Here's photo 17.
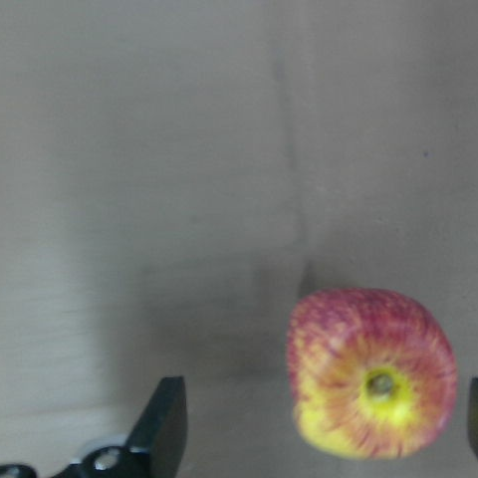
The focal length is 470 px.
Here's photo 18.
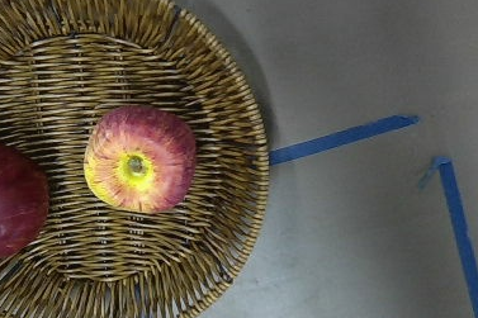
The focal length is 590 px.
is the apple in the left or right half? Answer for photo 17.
Right.
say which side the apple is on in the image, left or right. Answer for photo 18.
Left.
